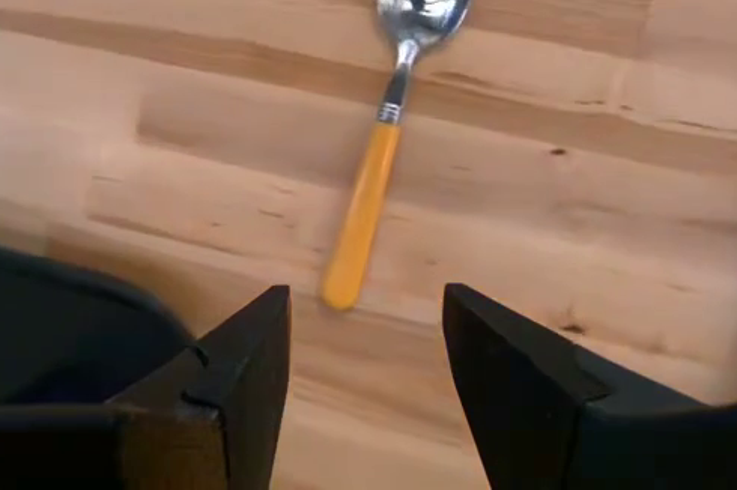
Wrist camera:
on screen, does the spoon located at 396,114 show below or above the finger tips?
above
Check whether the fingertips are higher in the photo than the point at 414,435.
yes
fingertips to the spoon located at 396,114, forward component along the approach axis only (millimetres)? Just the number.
142
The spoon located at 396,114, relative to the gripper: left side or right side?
right
